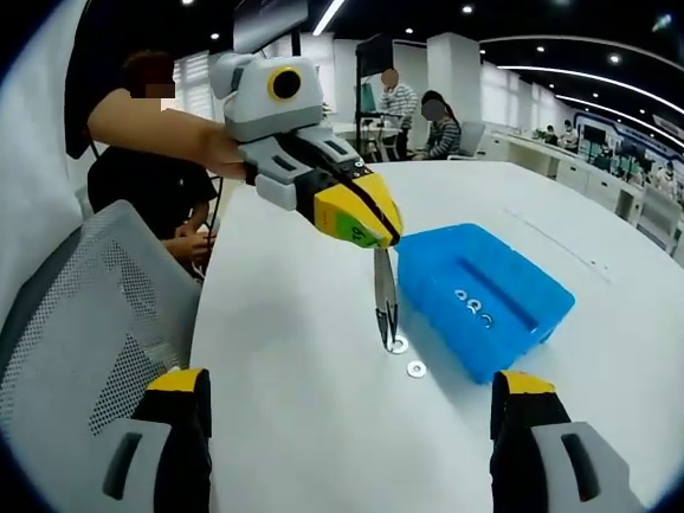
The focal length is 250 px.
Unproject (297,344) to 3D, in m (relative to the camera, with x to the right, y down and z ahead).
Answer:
(-0.040, 0.078, 0.212)

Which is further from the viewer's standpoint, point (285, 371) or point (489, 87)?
point (489, 87)

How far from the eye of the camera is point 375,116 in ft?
5.596

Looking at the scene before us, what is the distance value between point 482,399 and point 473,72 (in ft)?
15.926

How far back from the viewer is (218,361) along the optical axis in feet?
0.635

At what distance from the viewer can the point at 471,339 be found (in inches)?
6.44

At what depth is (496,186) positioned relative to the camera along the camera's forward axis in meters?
0.598

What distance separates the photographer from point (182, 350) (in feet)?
0.848

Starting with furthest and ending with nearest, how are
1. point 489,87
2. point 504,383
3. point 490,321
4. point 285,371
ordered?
point 489,87 > point 490,321 > point 285,371 > point 504,383

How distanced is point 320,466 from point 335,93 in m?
4.662

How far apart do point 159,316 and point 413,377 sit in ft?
0.954

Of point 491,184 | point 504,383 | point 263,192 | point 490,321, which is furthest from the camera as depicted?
point 491,184

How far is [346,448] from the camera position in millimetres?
132

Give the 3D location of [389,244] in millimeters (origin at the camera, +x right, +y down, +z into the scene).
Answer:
(26, -7, 136)

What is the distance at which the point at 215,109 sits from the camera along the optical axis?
330.8 centimetres

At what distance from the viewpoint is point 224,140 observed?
187 mm

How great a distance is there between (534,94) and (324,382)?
22.823ft

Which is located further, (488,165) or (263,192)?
(488,165)

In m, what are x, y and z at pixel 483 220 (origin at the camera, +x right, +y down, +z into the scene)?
(0.261, -0.067, 0.408)

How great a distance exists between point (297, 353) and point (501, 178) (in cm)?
82.1

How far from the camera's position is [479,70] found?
298.4cm

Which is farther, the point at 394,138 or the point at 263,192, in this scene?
the point at 394,138

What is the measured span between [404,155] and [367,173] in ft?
8.007
